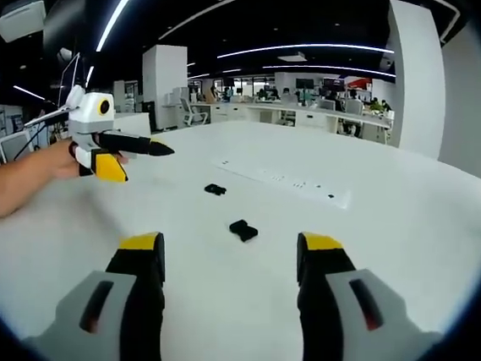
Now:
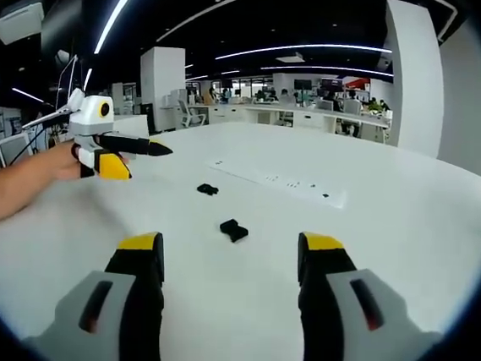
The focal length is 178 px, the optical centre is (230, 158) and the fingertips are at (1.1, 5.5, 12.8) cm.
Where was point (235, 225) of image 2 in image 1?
[245, 225]
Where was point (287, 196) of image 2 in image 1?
[295, 196]
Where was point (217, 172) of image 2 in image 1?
[224, 172]
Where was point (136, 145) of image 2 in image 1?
[137, 144]
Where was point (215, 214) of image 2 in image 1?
[223, 214]
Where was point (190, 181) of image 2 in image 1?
[196, 181]
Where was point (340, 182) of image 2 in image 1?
[343, 181]
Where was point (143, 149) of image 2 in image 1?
[144, 148]
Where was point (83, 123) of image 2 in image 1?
[81, 121]
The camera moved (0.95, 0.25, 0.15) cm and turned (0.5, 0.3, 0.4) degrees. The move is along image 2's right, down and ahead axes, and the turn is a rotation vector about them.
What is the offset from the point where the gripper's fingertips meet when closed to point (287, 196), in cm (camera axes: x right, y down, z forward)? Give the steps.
Match in image 1: (295, 196)
Lens distortion: small
With the camera's turn undone = (295, 196) rotated by (-0.5, -0.3, -0.4) degrees = (294, 197)
Parallax in x = 294 - 287 = 7 px, too small to triangulate
Depth ≈ 24.9 cm
Right of the camera ≈ 8.5 cm
Down from the camera ≈ 5.6 cm
From the fingertips = (right, down, depth) - fingertips = (8.5, 5.6, 24.9) - (1.1, 5.5, 12.8) = (7.4, 0.1, 12.1) cm
Would closing now pinch that exact spot? no
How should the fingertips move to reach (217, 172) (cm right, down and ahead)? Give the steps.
Match in image 1: (224, 172)
Lens distortion: small
With the camera's turn undone = (224, 172) rotated by (-0.5, -0.3, -0.4) degrees = (223, 174)
Parallax in x = 223 - 217 = 6 px, too small to triangulate
Depth ≈ 33.9 cm
Right of the camera ≈ -2.4 cm
Down from the camera ≈ 2.8 cm
From the fingertips = (right, down, depth) - fingertips = (-2.4, 2.8, 33.9) - (1.1, 5.5, 12.8) = (-3.5, -2.7, 21.1) cm
Would closing now pinch that exact spot? no
